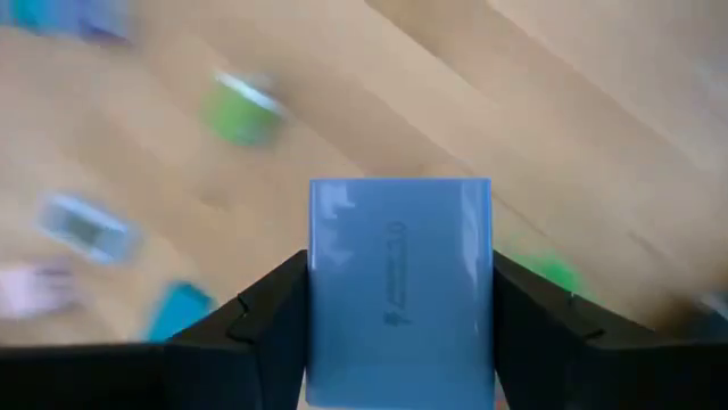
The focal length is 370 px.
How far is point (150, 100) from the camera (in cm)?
28.8
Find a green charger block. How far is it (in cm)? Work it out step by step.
Location: (243, 112)
Opposite edges: (225, 138), (254, 88)
Span in the image = √((254 - 225)² + (138 - 88)²) = 58 px
Actual span ≈ 4.3 cm
Depth = focal length × actual span / span in the image = 370 × 4.3 / 58 = 27.4 cm
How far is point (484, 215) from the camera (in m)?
0.086
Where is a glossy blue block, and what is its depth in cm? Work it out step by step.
Location: (400, 248)
Opposite edges: (311, 294), (490, 294)
Span in the image = 490 - 311 = 179 px
Actual span ≈ 4.2 cm
Depth = focal length × actual span / span in the image = 370 × 4.2 / 179 = 8.7 cm
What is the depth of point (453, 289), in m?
0.085
